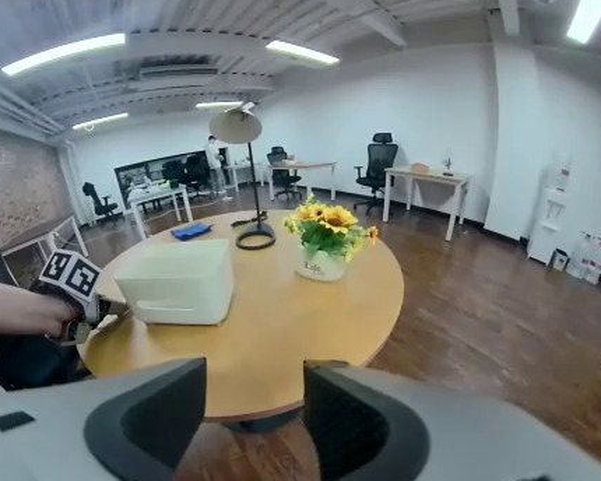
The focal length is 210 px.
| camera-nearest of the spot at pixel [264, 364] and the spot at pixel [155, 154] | the spot at pixel [264, 364] |
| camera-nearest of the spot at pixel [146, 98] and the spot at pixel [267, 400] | the spot at pixel [267, 400] |
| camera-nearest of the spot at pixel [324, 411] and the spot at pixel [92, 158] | the spot at pixel [324, 411] |
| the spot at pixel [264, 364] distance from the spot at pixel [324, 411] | 0.23 metres |
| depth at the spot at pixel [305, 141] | 4.44 metres |
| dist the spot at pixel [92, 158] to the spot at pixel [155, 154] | 1.50 metres |
